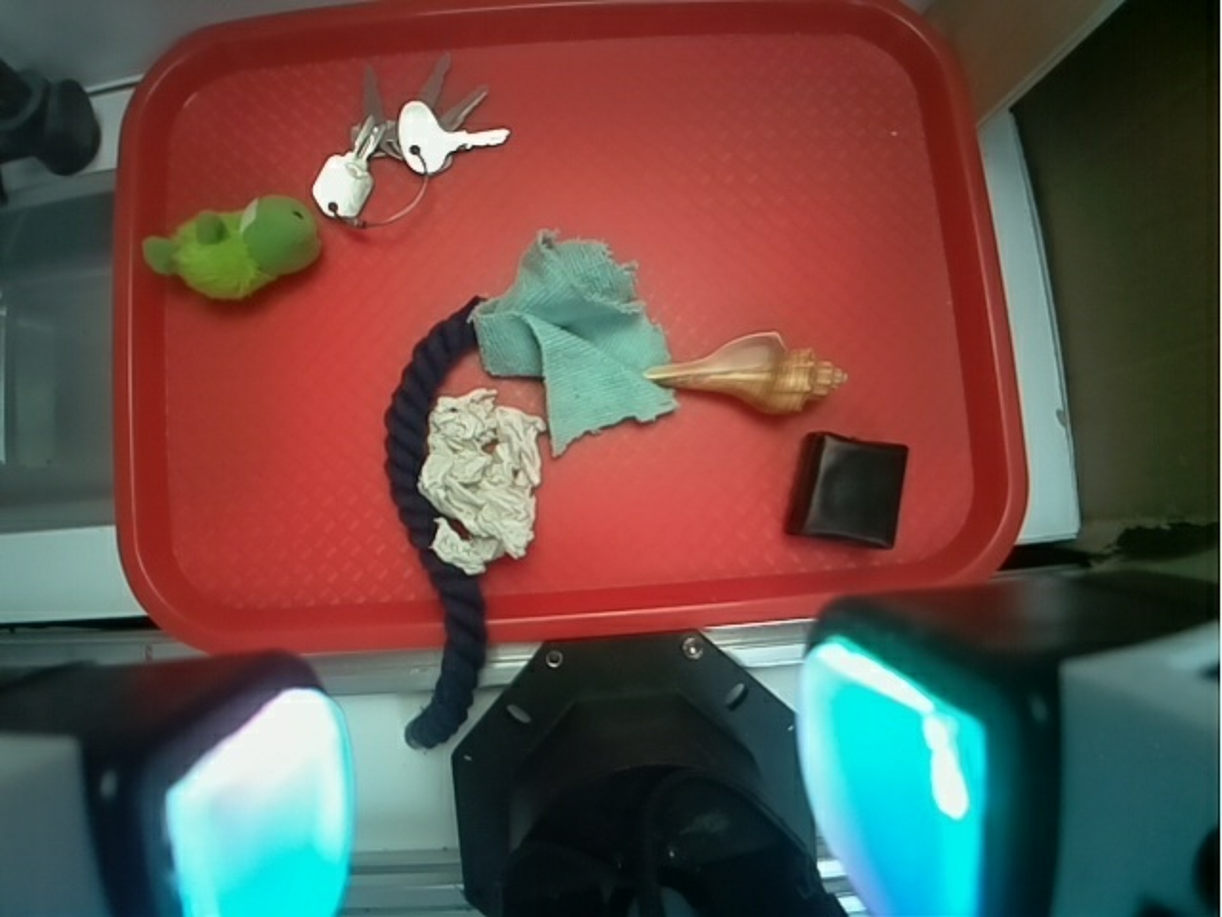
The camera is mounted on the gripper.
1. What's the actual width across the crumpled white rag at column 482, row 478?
4.8 cm.
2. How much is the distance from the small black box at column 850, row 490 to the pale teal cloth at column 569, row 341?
13.4 cm.
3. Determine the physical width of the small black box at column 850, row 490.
4.5 cm.
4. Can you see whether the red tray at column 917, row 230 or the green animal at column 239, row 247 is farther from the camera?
The red tray.
